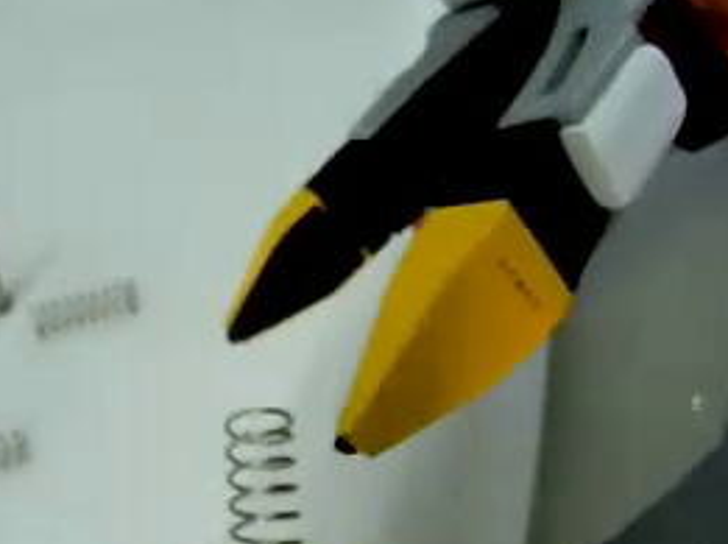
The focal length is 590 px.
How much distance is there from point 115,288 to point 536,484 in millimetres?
216

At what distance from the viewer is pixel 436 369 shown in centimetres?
10.7

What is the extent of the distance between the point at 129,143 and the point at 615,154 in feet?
1.08

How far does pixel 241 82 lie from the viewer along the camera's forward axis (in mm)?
446

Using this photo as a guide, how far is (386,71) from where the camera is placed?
1.660 ft

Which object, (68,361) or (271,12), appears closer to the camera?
(68,361)

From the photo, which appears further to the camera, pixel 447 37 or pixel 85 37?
pixel 85 37

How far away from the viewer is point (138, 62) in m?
0.45

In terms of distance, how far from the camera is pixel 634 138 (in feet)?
0.36

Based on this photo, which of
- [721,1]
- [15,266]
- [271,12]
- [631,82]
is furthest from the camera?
[271,12]

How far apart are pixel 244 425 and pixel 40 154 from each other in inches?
9.39

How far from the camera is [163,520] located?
0.20 metres

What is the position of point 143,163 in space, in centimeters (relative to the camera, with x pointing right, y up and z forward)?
(-13.6, 6.9, 34.8)

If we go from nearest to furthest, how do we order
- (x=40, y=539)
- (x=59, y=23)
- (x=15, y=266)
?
(x=40, y=539) < (x=15, y=266) < (x=59, y=23)

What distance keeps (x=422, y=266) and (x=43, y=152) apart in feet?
1.07

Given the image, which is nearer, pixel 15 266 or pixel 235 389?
pixel 235 389

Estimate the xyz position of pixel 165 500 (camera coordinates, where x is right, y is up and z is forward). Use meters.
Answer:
(-0.072, -0.086, 0.201)

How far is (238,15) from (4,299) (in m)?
0.42

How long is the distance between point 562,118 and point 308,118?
0.33m

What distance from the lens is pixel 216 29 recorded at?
0.52 m

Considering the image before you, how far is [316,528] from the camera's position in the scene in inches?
8.15

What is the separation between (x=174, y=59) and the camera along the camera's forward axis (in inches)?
18.15

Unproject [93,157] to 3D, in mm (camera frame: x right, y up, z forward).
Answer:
(-170, 75, 344)
